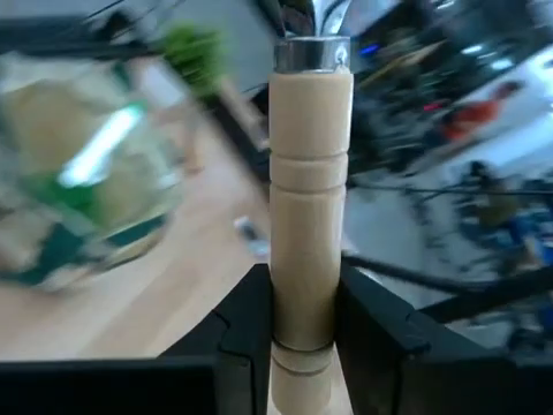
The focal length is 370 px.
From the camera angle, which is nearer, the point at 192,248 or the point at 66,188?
the point at 66,188

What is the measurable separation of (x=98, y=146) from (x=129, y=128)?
0.033 meters

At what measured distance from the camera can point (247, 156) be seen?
73.7 centimetres

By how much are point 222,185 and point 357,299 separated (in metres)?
0.589

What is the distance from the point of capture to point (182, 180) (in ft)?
1.903

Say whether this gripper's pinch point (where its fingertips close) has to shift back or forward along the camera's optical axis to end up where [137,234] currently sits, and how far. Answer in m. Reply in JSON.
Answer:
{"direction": "forward", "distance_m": 0.183}

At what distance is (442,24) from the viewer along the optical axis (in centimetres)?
412.9

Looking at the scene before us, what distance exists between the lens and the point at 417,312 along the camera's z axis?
0.242ft

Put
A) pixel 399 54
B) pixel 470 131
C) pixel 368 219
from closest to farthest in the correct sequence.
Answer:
pixel 368 219 → pixel 399 54 → pixel 470 131

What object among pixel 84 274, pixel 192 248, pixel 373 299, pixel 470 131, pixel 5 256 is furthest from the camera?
pixel 470 131

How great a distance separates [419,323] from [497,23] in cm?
511.1

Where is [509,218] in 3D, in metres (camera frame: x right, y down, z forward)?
(2.808, 0.133, 4.578)

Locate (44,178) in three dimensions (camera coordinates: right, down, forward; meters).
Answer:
(-0.165, -0.021, 0.256)

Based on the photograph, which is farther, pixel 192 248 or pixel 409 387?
pixel 192 248

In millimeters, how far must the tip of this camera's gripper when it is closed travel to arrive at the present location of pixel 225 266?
466

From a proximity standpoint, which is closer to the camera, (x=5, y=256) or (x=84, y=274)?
(x=84, y=274)

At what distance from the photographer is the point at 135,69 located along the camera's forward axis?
23.78 inches

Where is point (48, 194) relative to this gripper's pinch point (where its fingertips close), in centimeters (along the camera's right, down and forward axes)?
(-16.6, -3.0, 14.6)

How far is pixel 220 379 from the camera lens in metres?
0.036

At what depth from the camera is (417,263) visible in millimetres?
4073

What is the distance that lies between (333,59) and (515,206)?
524.7 centimetres

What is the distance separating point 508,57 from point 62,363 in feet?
17.118

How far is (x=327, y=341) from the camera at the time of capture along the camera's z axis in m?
0.091

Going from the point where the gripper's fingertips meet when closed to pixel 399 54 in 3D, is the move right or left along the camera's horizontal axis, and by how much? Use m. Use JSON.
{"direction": "right", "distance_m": 1.321}

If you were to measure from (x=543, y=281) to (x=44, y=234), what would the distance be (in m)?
0.741

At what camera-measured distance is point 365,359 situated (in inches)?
2.94

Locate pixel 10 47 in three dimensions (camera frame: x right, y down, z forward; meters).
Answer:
(-0.320, -0.193, 0.434)
